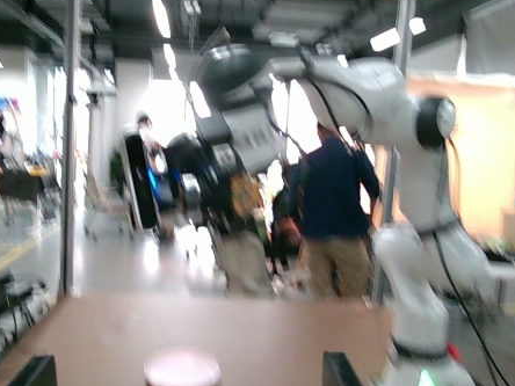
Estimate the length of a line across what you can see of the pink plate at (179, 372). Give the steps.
Physical size ≈ 18.3 cm
Edge pixels: (145, 372), (219, 372)
Size in the image = 219 - 145 = 74 px
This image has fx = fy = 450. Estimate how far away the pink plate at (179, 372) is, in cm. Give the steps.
Distance from the camera = focal length * physical size / size in the image = 450 * 18.3 / 74 = 111.3 cm
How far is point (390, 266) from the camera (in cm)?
103.7
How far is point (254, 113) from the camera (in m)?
0.655
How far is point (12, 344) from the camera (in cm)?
121.5
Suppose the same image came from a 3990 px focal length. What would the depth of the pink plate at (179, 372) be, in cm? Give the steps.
Distance from the camera = focal length * physical size / size in the image = 3990 * 18.3 / 74 = 986.7 cm
